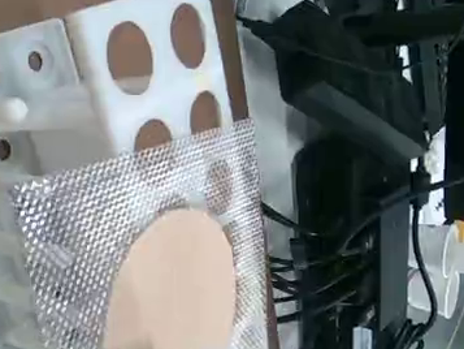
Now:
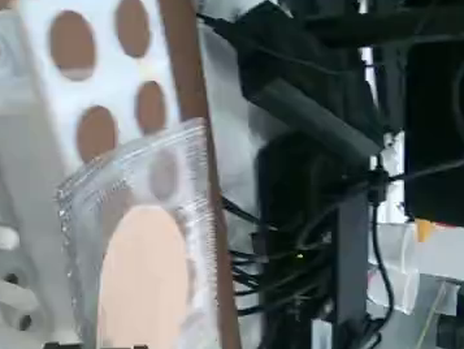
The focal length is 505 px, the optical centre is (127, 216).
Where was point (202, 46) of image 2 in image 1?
[241, 48]
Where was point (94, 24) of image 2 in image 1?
[151, 34]
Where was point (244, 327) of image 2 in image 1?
[283, 335]
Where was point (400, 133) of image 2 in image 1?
[440, 132]
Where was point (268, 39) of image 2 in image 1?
[308, 40]
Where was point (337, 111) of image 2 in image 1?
[379, 112]
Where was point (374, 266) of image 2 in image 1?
[414, 269]
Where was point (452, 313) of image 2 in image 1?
out of view
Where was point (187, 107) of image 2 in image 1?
hidden
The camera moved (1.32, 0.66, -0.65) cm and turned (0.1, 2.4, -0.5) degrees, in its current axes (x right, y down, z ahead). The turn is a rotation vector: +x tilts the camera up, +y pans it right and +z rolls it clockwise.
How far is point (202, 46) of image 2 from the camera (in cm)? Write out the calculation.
In image 1: (241, 48)
Lens distortion: small
Corrected for the turn = (241, 48) rotated by (-0.1, -2.4, 0.5) degrees = (220, 51)
Parallax in x = 220 - 202 = 18 px
Pixels from centre = 220 - 127 = 93 px
Depth = (focal length * move right - pixels from centre * move ahead) / parallax = (505 * 1.32 - 93 * (-0.65)) / 18 = (666.6 - (-60.45)) / 18 = 727.05 / 18 = 40.4 cm
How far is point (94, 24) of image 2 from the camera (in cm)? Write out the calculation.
In image 1: (151, 34)
Lens distortion: small
Corrected for the turn = (151, 34) rotated by (-0.1, -2.4, 0.5) degrees = (131, 35)
Parallax in x = 131 - 94 = 37 px
Pixels from centre = 131 - 127 = 4 px
Depth = (focal length * move right - pixels from centre * move ahead) / parallax = (505 * 1.32 - 4 * (-0.65)) / 37 = (666.6 - (-2.6)) / 37 = 669.2 / 37 = 18.1 cm
